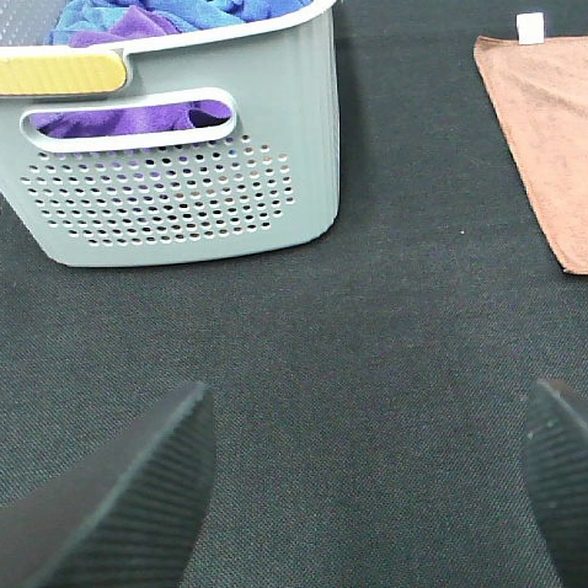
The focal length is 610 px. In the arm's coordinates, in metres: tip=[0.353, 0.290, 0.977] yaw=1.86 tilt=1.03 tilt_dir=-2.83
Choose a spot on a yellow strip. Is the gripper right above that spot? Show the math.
Yellow strip: pixel (7, 71)
Spot straight below the gripper: below the image
Gap right in the image ≈ -0.189 m
Gap up in the image ≈ 0.228 m
Image right, in the arm's axes = (cos(yaw), sin(yaw)) = (cos(1.86), sin(1.86)) = (-0.285, 0.958)
Image up, in the arm's axes = (-sin(yaw), cos(yaw)) = (-0.958, -0.285)
Move = gap right * image right + gap up * image up = -0.189 * (-0.285, 0.958) + 0.228 * (-0.958, -0.285) = (-0.165, -0.246) m
Target = tip + move = (0.353, 0.290) + (-0.165, -0.246) = (0.188, 0.044) m
Distance to move = sqrt((-0.165)^2 + (-0.246)^2) = 0.296 m
Lined up (within 0.02 m)? 0.296 >= 0.02, so no
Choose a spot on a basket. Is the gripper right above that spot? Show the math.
Basket: pixel (240, 187)
Spot straight below the gripper: below the image
Gap right in the image ≈ -0.088 m
Gap up in the image ≈ 0.248 m
Image right, in the arm's axes = (cos(yaw), sin(yaw)) = (cos(1.86), sin(1.86)) = (-0.285, 0.958)
Image up, in the arm's axes = (-sin(yaw), cos(yaw)) = (-0.958, -0.285)
Move = gap right * image right + gap up * image up = -0.088 * (-0.285, 0.958) + 0.248 * (-0.958, -0.285) = (-0.213, -0.155) m
Target = tip + move = (0.353, 0.290) + (-0.213, -0.155) = (0.140, 0.135) m
Distance to move = sqrt((-0.213)^2 + (-0.155)^2) = 0.263 m
Lined up (within 0.02 m)? 0.263 >= 0.02, so no
